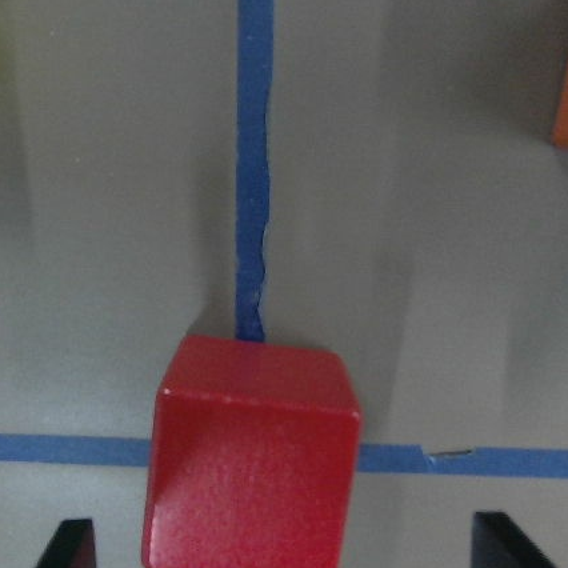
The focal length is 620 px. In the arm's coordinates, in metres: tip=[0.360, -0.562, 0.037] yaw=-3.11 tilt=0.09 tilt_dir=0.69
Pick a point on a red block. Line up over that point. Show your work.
Red block: at (259, 422)
Spot straight below the gripper: (279, 530)
Error right in the image ~ -0.005 m
Error up in the image ~ 0.033 m
Image right, in the arm's axes = (cos(yaw), sin(yaw)) = (cos(-3.11), sin(-3.11)) = (-1.000, -0.032)
Image up, in the arm's axes = (-sin(yaw), cos(yaw)) = (0.032, -1.000)
Move = error right * image right + error up * image up = -0.005 * (-1.000, -0.032) + 0.033 * (0.032, -1.000) = (0.006, -0.033) m
New position = tip + move = (0.360, -0.562) + (0.006, -0.033) = (0.366, -0.595) m
Distance to move = sqrt(0.006**2 + (-0.033)**2) = 0.034 m
Already lined up (within 0.02 m)? 0.034 >= 0.02, so no
